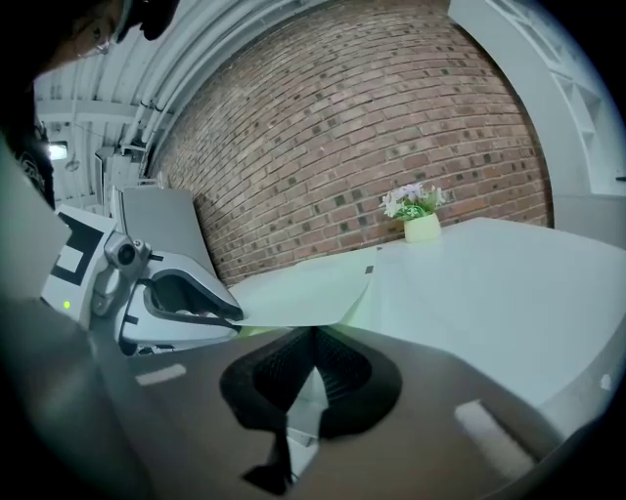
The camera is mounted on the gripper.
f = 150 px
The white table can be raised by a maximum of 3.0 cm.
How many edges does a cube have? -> Twelve edges
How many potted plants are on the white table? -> There is one potted plant on the table.
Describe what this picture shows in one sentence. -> A wide-angle view from a gripper shows a white table with a small potted plant on it, a brick wall behind, and another robotic gripper on the left.
i need the depth for the surface at <263, 131>
Answer in cm. Number only. -> 65
What's the distance to the surface at <266, 260> from the camera position, in cm? Number only. -> 85
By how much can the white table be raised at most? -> 3.0 cm
what depth is the flower pot at <420, 226> at
Answer in cm. Number only. -> 41
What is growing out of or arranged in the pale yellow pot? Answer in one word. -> Flowers
